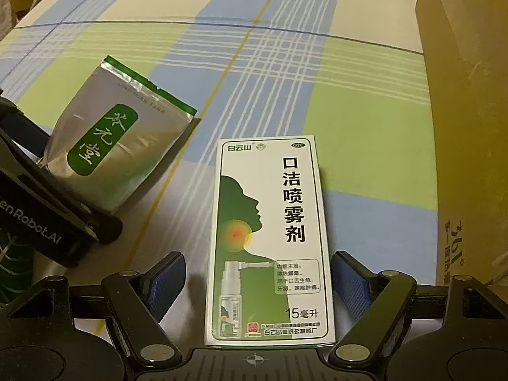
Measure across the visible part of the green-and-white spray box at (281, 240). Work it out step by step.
Actual size ≈ 5.4 cm
Opposite edges: (210, 244), (327, 239)
Apparent size = √((327 - 210)² + (244 - 239)²) = 117 px
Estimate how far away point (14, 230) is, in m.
0.105
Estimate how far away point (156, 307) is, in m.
0.101
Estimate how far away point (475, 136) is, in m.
0.138
